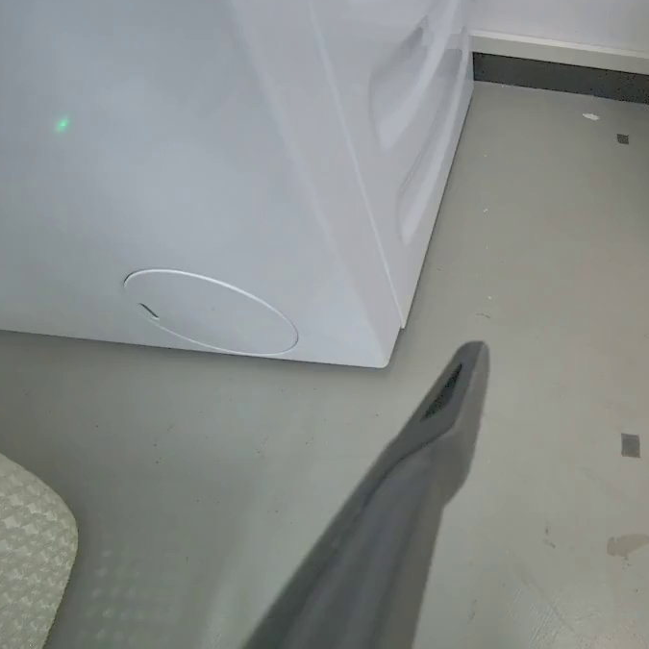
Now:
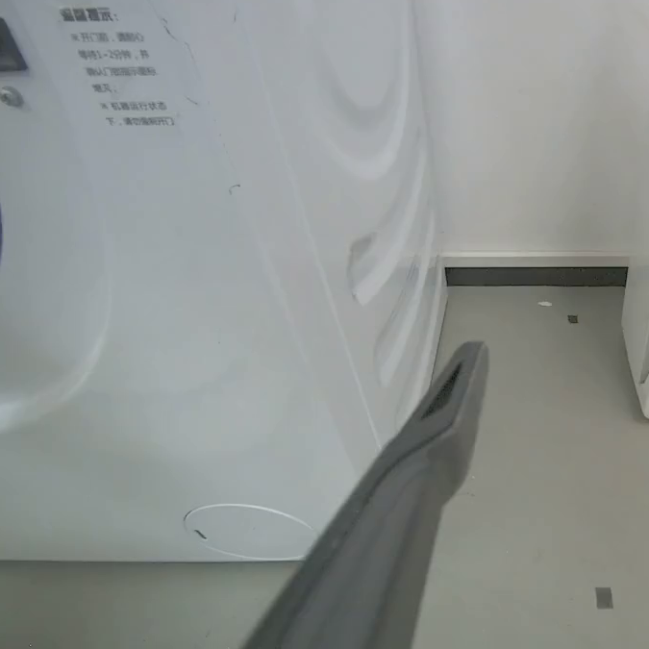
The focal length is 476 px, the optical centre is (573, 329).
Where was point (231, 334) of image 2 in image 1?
out of view
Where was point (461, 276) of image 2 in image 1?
[492, 67]
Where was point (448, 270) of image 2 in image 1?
[476, 56]
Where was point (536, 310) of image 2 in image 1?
[579, 123]
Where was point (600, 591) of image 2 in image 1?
[627, 438]
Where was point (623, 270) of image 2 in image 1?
out of view
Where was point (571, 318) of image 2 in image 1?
[621, 138]
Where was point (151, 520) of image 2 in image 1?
[85, 284]
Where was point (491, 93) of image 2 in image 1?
out of view
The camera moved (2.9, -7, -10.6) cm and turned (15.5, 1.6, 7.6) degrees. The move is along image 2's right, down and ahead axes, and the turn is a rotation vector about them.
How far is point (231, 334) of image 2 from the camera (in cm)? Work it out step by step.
In image 1: out of view, so can't triangulate
Estimated depth ≈ 27.7 cm
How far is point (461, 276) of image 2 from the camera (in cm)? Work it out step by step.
In image 1: (492, 67)
Lens distortion: small
Corrected for the turn = (492, 67) rotated by (-15.5, -1.6, -7.6) degrees = (464, 227)
Parallax in y = 227 − 276 = -49 px
Pixels from centre = 227 − 329 = -102 px
Depth = (focal length × move down − pixels from centre × move ahead) / parallax = (476 × (-7) − (-102) × (-10.6)) / (-49) = (-3332 − 1081.2) / (-49) = -4413.2 / (-49) = 90.1 cm
